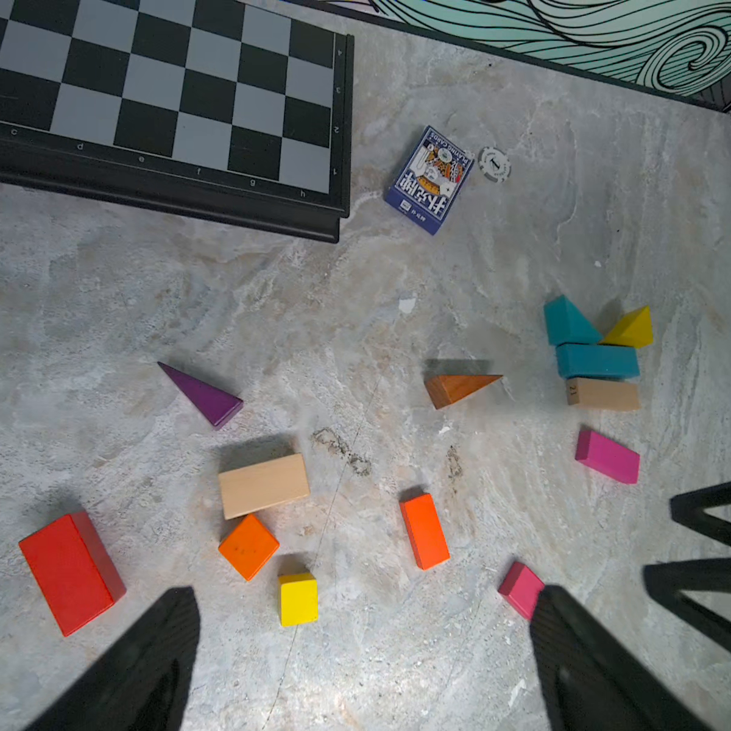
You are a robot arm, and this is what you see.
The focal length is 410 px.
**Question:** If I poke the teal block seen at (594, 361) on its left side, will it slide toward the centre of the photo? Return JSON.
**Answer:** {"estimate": "no"}

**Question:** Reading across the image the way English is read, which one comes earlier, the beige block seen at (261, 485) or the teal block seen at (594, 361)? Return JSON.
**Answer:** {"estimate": "the beige block"}

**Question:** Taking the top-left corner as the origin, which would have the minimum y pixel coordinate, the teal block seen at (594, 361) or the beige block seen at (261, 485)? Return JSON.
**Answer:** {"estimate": "the teal block"}

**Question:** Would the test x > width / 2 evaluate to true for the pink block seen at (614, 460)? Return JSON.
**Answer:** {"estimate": "yes"}

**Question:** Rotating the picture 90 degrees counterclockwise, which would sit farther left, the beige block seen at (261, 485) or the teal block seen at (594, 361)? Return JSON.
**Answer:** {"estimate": "the teal block"}

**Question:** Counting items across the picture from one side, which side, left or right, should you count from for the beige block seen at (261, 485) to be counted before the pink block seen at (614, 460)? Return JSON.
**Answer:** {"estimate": "left"}

